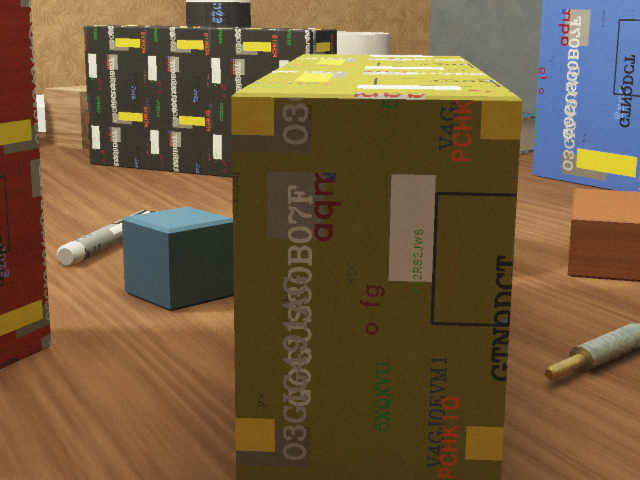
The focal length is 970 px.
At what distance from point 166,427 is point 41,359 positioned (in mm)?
71

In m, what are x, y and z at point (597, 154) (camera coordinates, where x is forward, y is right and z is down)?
(0.621, 0.177, -0.055)

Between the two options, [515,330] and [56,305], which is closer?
[515,330]

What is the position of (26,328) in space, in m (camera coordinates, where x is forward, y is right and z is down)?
(0.314, -0.095, 0.029)

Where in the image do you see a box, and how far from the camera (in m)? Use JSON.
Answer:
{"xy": [179, 90], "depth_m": 0.653}

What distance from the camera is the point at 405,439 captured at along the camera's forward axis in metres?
0.22

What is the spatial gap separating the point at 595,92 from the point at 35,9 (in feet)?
2.08

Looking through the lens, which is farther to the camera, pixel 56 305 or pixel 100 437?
pixel 56 305

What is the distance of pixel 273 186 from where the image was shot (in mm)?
209

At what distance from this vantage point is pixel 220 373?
304 mm

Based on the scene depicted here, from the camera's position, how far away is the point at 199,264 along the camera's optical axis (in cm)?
36.9

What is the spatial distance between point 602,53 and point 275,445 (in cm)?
45.7

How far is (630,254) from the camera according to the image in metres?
0.41

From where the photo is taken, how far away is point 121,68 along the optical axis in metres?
0.67

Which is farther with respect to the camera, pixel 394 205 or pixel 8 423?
pixel 8 423

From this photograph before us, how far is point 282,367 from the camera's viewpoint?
0.22m

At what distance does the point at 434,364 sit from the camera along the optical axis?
0.709 ft

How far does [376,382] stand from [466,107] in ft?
0.21

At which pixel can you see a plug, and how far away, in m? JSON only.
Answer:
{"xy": [598, 351], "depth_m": 0.307}
